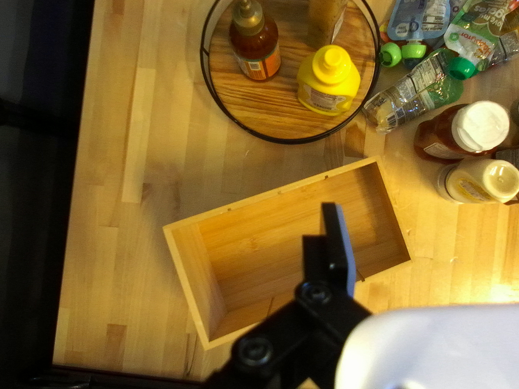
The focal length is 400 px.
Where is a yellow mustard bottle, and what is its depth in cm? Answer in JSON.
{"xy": [329, 82], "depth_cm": 41.5}
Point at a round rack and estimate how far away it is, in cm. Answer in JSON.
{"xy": [234, 113], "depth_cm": 55.5}
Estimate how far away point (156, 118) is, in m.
0.579
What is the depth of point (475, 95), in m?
0.571
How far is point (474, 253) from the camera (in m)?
0.566
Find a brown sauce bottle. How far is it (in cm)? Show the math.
Location: (256, 47)
Opposite edges: (232, 45), (277, 28)
Apparent size = sqrt((277 - 232)^2 + (45 - 28)^2) = 48 px
Physical size: about 5.3 cm
Depth = focal length * physical size / apparent size = 400 * 5.3 / 48 = 44.2 cm
